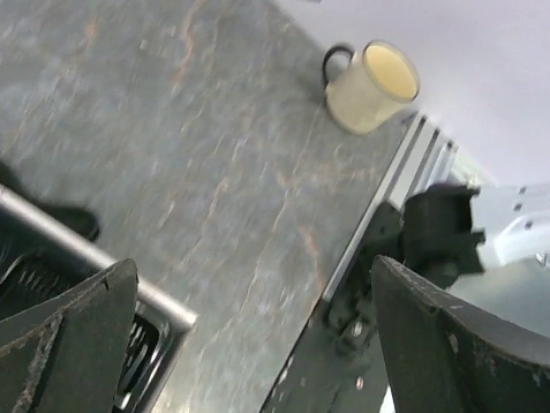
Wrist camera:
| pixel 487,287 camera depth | 62.8 cm |
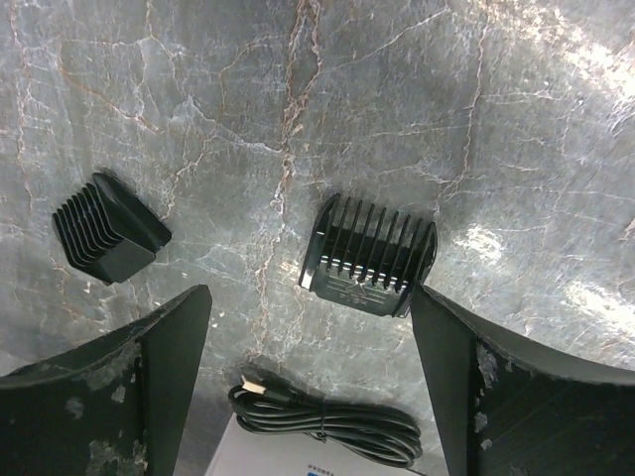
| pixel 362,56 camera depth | 12.5 cm |
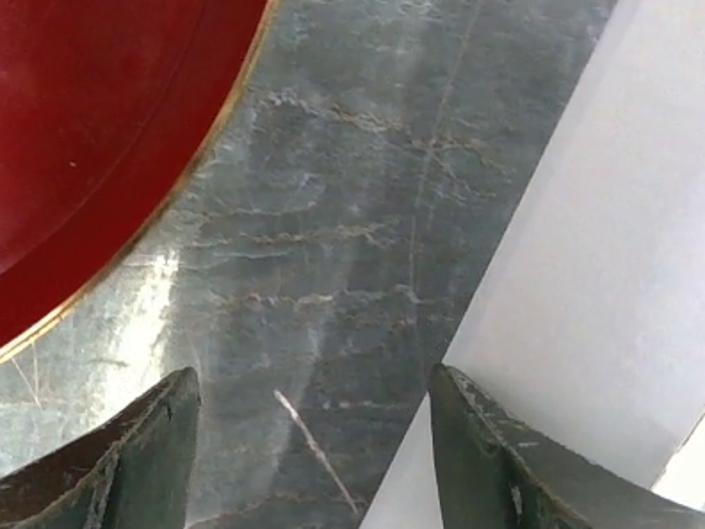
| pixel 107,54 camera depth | 17.2 cm |
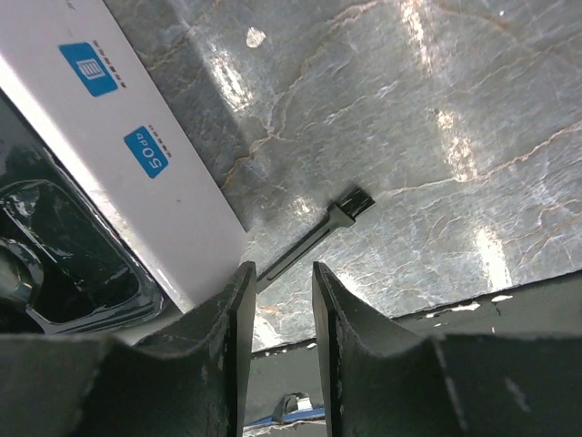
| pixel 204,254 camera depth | 13.1 cm |
